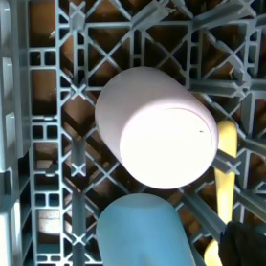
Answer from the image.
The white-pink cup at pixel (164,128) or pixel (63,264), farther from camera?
Pixel (63,264)
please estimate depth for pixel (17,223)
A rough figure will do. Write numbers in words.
Twenty-three centimetres
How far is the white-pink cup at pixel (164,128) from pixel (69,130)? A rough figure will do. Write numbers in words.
Thirteen centimetres
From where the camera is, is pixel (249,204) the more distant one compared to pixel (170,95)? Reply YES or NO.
YES
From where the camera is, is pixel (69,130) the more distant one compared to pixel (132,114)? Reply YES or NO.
YES
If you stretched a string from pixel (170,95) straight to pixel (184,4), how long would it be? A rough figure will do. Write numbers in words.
Thirteen centimetres
